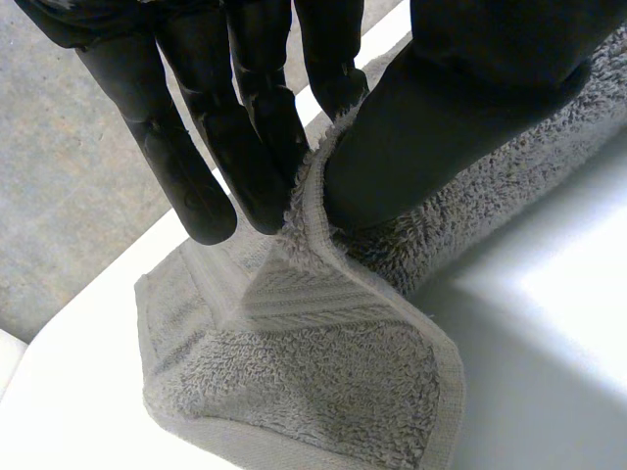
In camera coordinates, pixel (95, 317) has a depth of 45 cm.
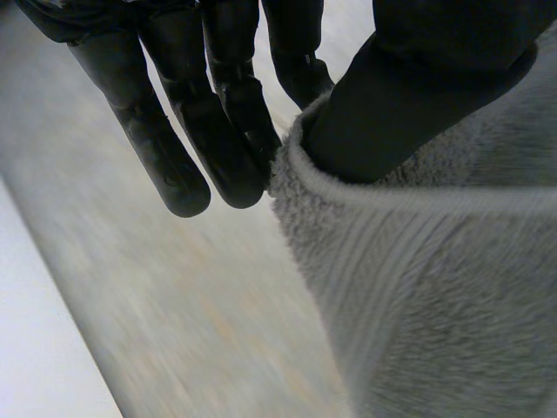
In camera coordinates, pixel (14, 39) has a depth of 106 cm.
